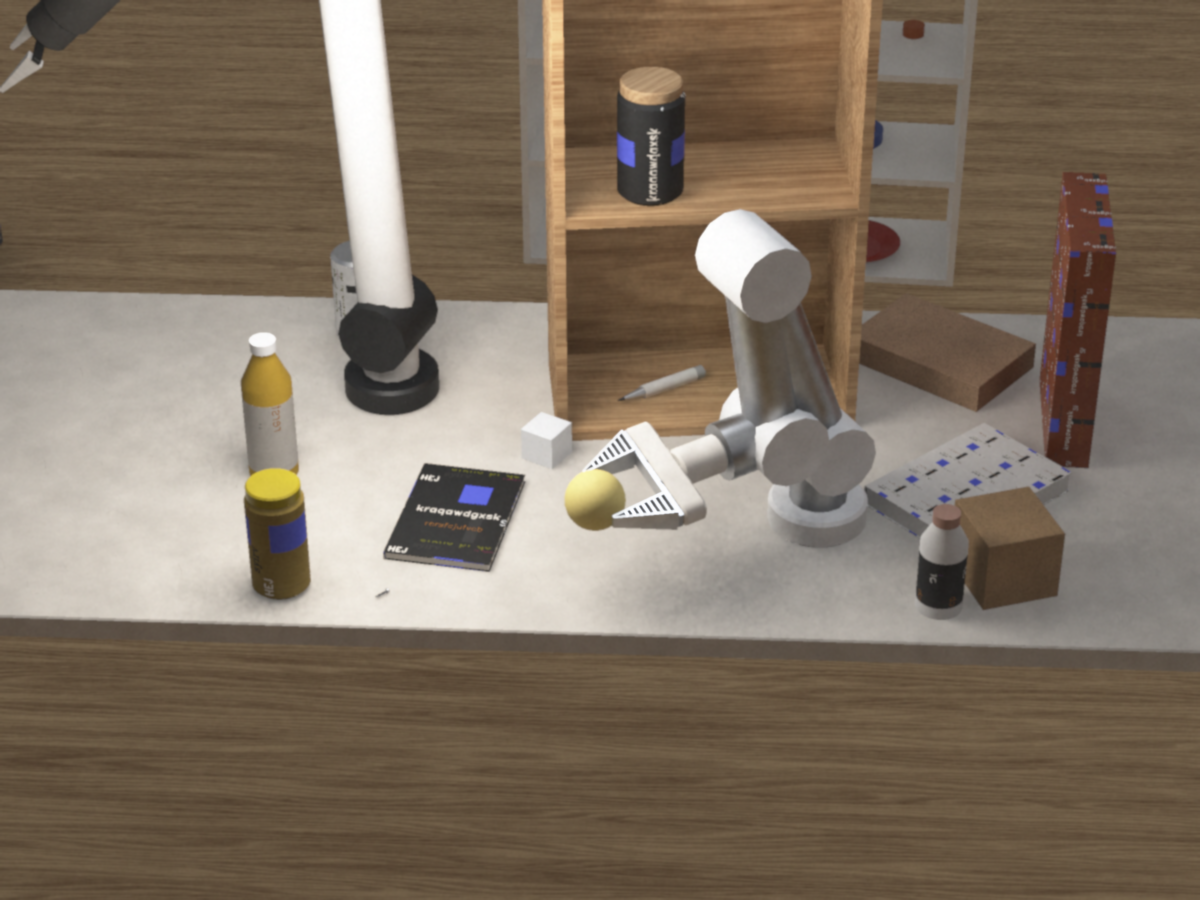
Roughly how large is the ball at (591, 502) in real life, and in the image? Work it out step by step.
Real size ≈ 6.6 cm
Opposite edges: (573, 521), (616, 478)
Size in the image = √((616 - 573)² + (521 - 478)²) = 61 px
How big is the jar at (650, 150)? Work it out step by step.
Real size ≈ 15.7 cm
Opposite edges: (650, 67), (650, 205)
Size in the image = 205 - 67 = 138 px
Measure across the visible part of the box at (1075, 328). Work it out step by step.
Real size ≈ 34.7 cm
Opposite edges: (1060, 465), (1093, 173)
Size in the image = √((1093 - 1060)² + (465 - 173)²) = 294 px
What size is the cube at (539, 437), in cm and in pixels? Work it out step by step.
Real size ≈ 6.5 cm
Opposite edges: (521, 431), (571, 449)
Size in the image = √((571 - 521)² + (449 - 431)²) = 53 px
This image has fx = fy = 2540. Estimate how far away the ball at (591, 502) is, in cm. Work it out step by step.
Depth = focal length × real size / size in the image = 2540 × 6.6 / 61 = 274.8 cm
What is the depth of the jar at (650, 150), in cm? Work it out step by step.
Depth = focal length × real size / size in the image = 2540 × 15.7 / 138 = 289.0 cm
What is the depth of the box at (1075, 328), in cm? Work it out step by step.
Depth = focal length × real size / size in the image = 2540 × 34.7 / 294 = 299.8 cm
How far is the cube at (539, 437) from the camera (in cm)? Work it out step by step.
Depth = focal length × real size / size in the image = 2540 × 6.5 / 53 = 311.5 cm
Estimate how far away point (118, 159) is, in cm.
537.7
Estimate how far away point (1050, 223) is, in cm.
513.9
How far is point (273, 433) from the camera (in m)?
2.956
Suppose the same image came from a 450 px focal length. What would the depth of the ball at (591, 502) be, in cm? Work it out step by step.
Depth = focal length × real size / size in the image = 450 × 6.6 / 61 = 48.7 cm
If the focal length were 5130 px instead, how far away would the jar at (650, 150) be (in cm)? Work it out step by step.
Depth = focal length × real size / size in the image = 5130 × 15.7 / 138 = 583.6 cm
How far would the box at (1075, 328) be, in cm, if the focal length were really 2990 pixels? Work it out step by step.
Depth = focal length × real size / size in the image = 2990 × 34.7 / 294 = 352.9 cm
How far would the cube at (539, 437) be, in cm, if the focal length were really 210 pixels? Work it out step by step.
Depth = focal length × real size / size in the image = 210 × 6.5 / 53 = 25.8 cm
